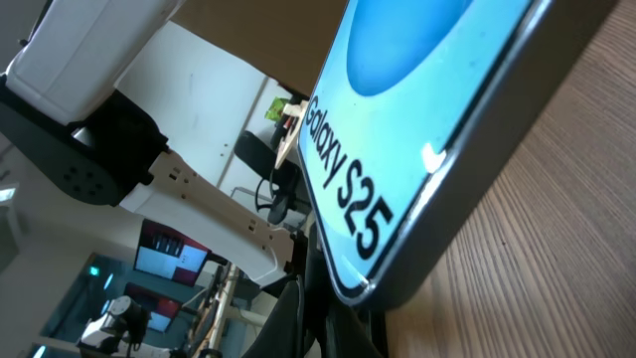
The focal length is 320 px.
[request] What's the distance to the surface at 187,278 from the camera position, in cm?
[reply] The camera is 217.6 cm from the surface at 187,278.
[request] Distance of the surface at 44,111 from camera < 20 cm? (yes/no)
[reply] No
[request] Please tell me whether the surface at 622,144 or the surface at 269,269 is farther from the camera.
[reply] The surface at 269,269.
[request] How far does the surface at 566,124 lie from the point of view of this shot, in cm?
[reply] Looks like 30.4 cm.
